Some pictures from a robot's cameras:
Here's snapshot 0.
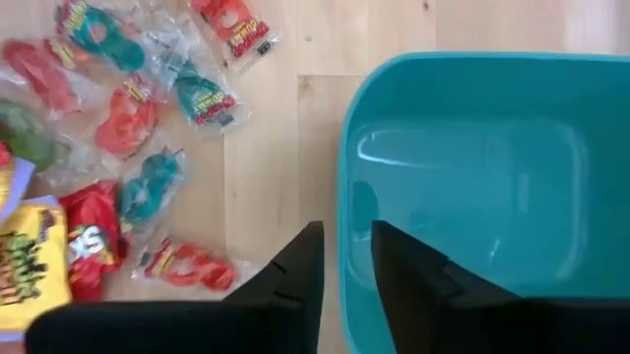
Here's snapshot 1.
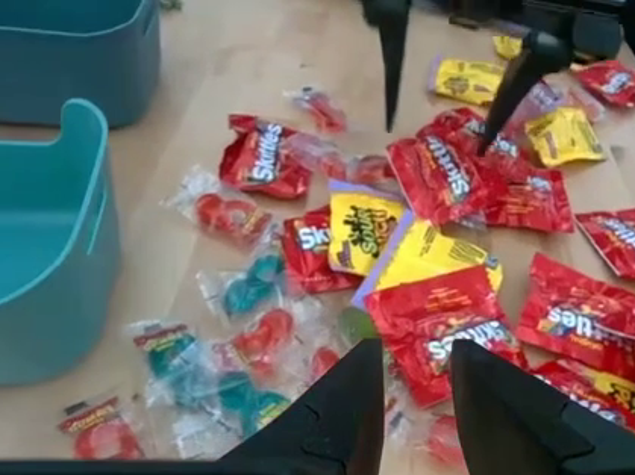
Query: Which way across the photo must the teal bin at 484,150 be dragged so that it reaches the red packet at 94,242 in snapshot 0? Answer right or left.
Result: left
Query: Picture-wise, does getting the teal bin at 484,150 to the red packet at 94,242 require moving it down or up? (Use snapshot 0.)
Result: down
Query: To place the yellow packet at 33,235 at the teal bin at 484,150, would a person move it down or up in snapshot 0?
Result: up
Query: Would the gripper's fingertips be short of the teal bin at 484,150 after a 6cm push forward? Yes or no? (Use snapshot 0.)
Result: yes
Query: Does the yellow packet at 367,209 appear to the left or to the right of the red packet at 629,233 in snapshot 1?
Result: left
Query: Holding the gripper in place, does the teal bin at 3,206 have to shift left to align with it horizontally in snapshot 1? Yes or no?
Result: no
